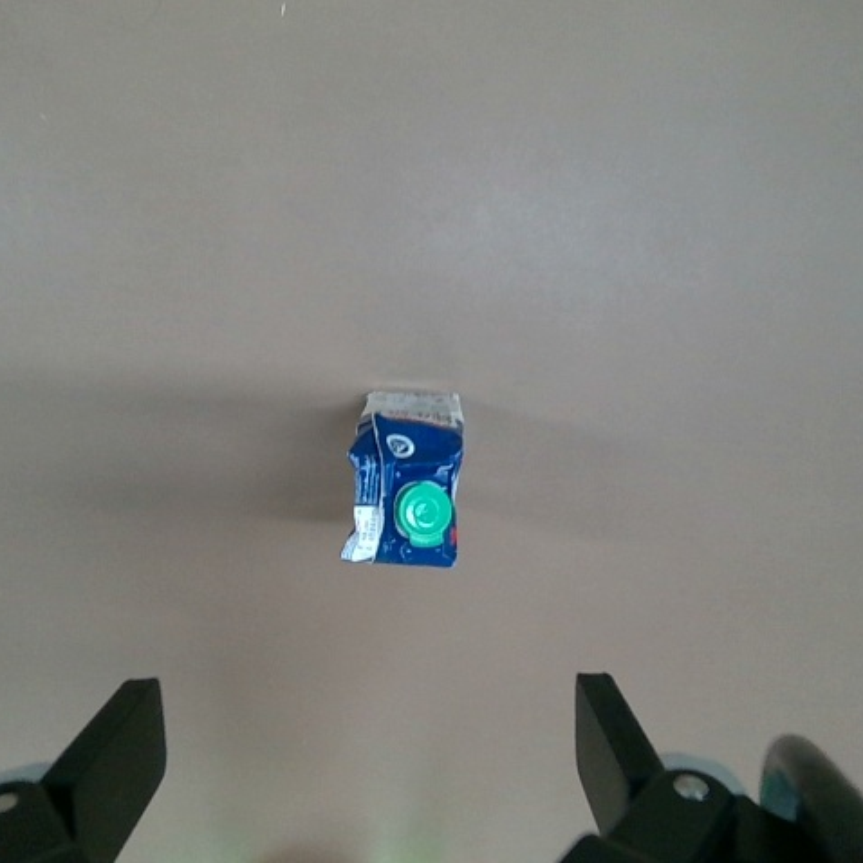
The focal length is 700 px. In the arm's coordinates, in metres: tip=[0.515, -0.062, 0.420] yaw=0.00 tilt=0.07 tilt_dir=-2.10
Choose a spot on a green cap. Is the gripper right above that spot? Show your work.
Green cap: pixel (421, 502)
Where the gripper would land: (406, 467)
Offset right in the picture: about 0.008 m
Offset up in the picture: about -0.019 m
Picture right, in the arm's axes = (cos(yaw), sin(yaw)) = (cos(0.00), sin(0.00)) = (1.000, 0.000)
Picture up, in the arm's axes = (-sin(yaw), cos(yaw)) = (0.000, 1.000)
Move = offset right * picture right + offset up * picture up = 0.008 * (1.000, 0.000) + (-0.019) * (0.000, 1.000) = (0.008, -0.019) m
New position = tip + move = (0.515, -0.062) + (0.008, -0.019) = (0.523, -0.081) m
Length of the move = sqrt(0.008^2 + (-0.019)^2) = 0.021 m
Lined up (within 0.02 m)? 0.021 >= 0.02, so no
